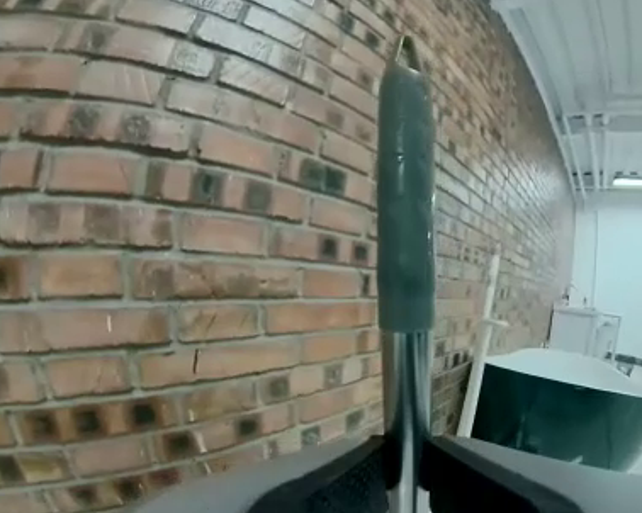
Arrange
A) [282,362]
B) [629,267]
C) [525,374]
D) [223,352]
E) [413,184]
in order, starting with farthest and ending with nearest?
[629,267]
[525,374]
[282,362]
[223,352]
[413,184]

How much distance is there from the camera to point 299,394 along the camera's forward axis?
41.9 cm

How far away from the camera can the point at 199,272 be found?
35.2 cm

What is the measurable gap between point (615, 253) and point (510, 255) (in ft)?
11.599

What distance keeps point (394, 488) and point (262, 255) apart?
1.164 ft

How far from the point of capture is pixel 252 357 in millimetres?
383

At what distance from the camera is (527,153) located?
1112 mm

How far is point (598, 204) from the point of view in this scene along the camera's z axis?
8.152 ft

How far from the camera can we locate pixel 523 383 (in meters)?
0.467

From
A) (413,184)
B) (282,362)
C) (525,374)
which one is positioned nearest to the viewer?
(413,184)

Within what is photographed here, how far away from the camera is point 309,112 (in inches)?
17.24

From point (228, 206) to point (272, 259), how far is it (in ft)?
0.322

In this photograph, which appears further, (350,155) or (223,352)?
(350,155)

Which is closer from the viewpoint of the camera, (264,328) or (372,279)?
(264,328)

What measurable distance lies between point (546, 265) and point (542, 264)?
0.500 ft

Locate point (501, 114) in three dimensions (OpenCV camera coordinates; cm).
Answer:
(71.6, -66.4, 90.0)

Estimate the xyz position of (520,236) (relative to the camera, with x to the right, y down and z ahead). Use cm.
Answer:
(97.6, -14.6, 105.1)

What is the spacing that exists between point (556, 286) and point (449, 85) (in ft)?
7.898

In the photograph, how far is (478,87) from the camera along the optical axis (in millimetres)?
778

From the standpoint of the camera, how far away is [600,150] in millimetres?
1803

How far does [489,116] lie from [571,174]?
9.307 ft

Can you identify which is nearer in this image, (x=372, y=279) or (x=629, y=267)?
(x=372, y=279)

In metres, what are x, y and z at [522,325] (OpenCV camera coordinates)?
(1.161, 0.366, 1.154)
